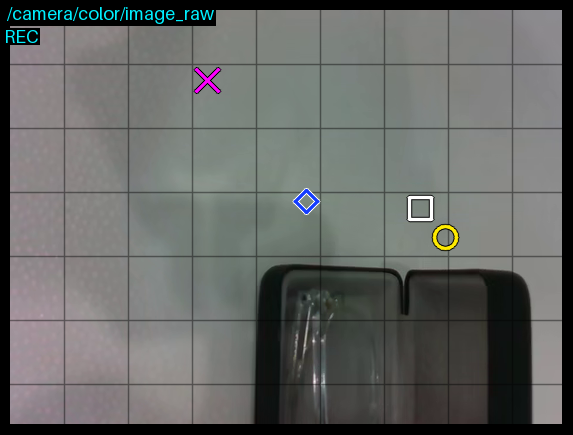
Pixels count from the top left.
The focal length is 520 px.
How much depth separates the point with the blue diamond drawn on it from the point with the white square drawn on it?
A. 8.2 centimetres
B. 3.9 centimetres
B
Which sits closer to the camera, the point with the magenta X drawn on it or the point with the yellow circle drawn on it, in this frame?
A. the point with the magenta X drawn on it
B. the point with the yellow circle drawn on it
A
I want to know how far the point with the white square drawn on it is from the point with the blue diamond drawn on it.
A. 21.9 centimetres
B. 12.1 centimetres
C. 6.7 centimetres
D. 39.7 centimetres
C
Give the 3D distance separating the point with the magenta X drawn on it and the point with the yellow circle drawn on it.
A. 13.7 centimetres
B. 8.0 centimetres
A
